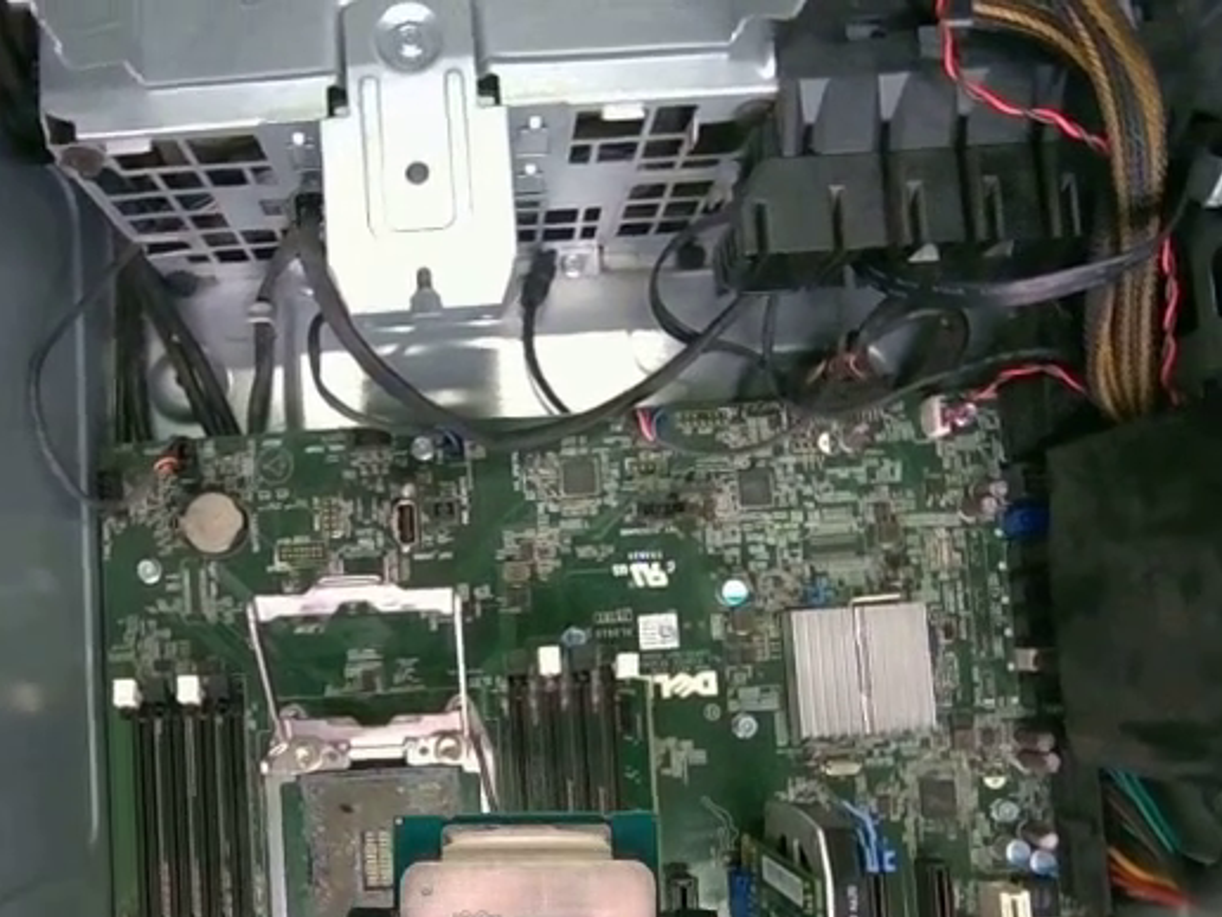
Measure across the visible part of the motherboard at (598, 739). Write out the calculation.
Real size ~ 30.4 cm
Endpoints: (110, 739), (1052, 739)
Size in the image = 1052 - 110 = 942 px
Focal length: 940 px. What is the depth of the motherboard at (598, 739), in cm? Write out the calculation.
Distance = focal length * real size / size in the image = 940 * 30.4 / 942 = 30.3 cm
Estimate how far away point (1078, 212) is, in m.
0.24
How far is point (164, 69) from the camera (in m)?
0.24
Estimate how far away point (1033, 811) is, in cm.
30.6
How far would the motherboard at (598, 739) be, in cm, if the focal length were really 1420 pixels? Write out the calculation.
Distance = focal length * real size / size in the image = 1420 * 30.4 / 942 = 45.8 cm
